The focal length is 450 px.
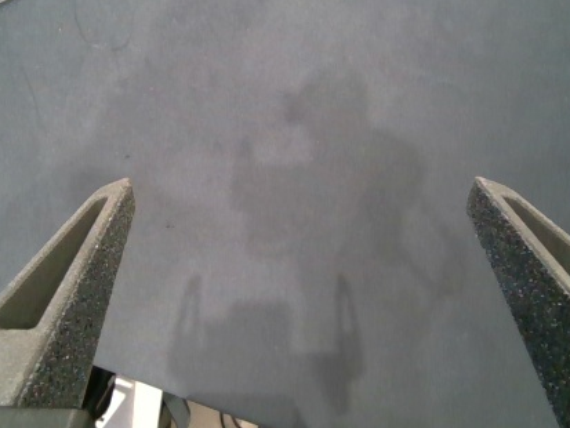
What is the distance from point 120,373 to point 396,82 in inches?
11.35

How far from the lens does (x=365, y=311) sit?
314 millimetres

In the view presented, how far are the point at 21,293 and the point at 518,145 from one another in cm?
34.9

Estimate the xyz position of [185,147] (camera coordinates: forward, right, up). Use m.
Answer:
(0.323, -0.073, 0.049)

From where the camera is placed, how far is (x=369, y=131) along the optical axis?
0.335 metres

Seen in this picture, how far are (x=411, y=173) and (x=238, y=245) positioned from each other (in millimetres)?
137

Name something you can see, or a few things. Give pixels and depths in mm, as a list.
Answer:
- dark mat (365,116): 337 mm

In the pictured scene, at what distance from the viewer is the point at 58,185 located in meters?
0.311

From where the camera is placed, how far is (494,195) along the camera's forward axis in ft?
0.385

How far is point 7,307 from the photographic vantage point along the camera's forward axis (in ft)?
0.261

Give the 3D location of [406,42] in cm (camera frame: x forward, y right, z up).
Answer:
(34.9, 9.3, 13.2)

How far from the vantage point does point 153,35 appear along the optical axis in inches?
13.17

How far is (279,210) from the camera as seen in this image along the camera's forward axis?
321mm

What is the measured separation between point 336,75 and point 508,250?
258 millimetres

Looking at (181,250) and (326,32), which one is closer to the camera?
(181,250)

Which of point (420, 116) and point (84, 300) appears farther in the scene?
point (420, 116)

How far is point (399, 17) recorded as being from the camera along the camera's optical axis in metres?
0.352
